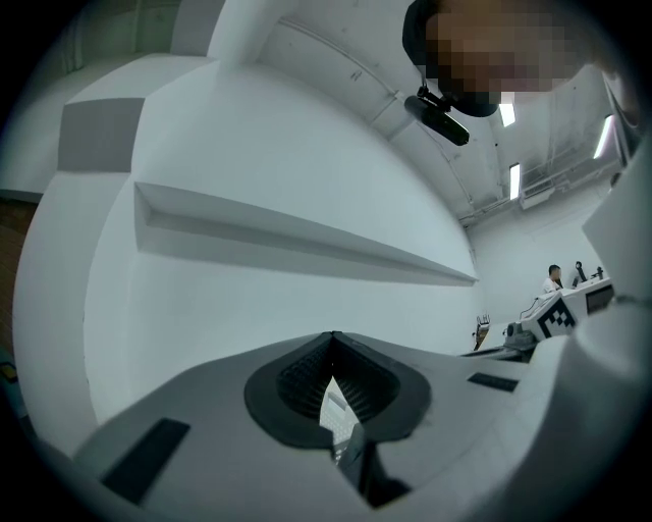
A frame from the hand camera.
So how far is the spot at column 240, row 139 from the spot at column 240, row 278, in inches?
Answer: ~20.0 inches
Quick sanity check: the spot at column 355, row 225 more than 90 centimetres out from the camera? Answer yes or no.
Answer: no
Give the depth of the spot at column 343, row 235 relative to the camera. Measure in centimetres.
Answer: About 61.5 centimetres from the camera.
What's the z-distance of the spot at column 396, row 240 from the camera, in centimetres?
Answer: Around 79.5 centimetres.
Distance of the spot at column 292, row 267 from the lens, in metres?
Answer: The spot at column 292, row 267 sits about 0.592 metres away.
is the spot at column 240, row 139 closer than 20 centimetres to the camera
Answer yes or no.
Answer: no
